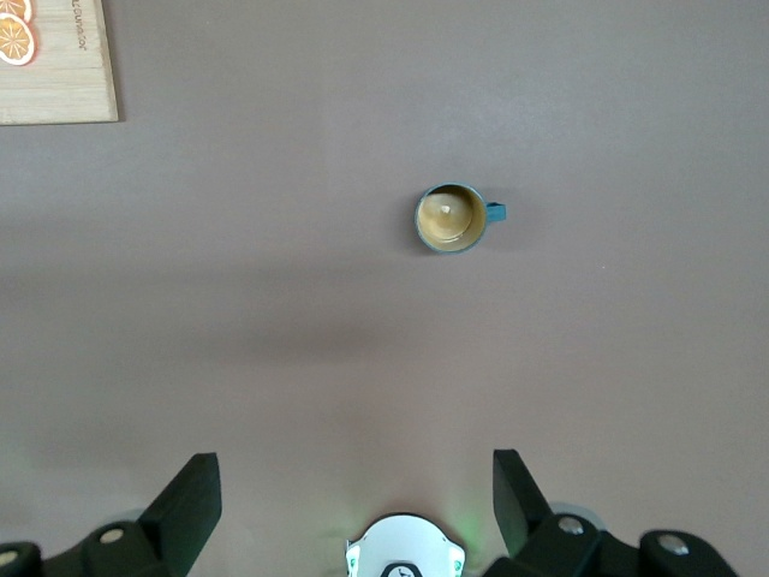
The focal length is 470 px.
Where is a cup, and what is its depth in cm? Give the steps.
Position in the image: (452, 216)
Edge pixels: (423, 242), (479, 192)
Apparent span = √((479 − 423)² + (242 − 192)²) = 75 px
Physical span ≈ 9.3 cm
Distance = focal length × physical span / apparent span = 470 × 9.3 / 75 = 58.3 cm
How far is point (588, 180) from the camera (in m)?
0.597
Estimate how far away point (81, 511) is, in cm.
77.2
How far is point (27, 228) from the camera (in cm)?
66.1
